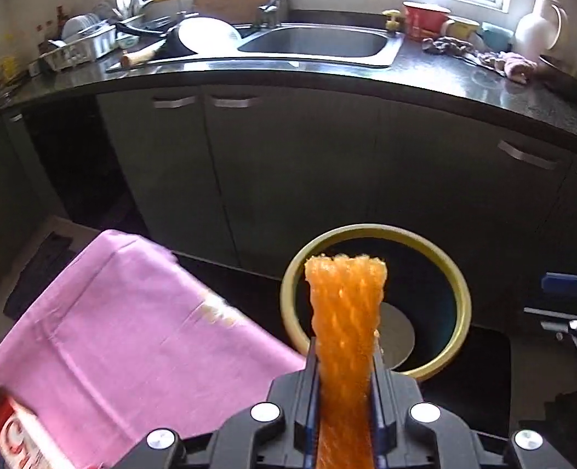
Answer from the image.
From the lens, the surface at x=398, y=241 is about 463mm away.
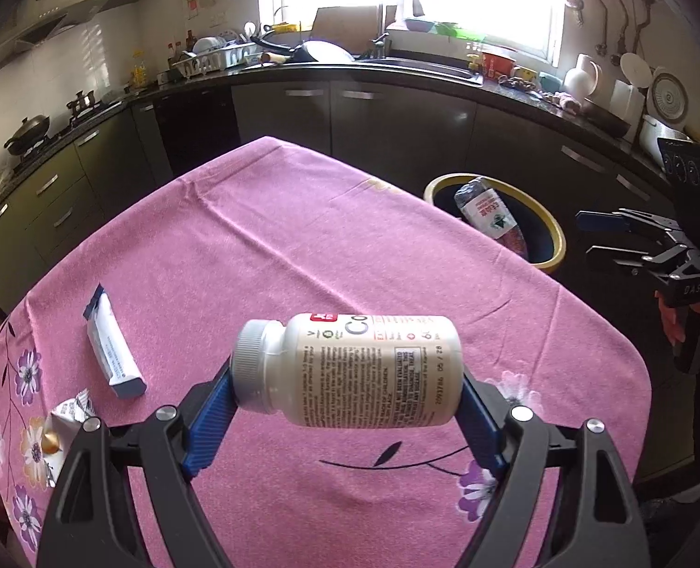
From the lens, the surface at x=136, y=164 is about 1233mm away.
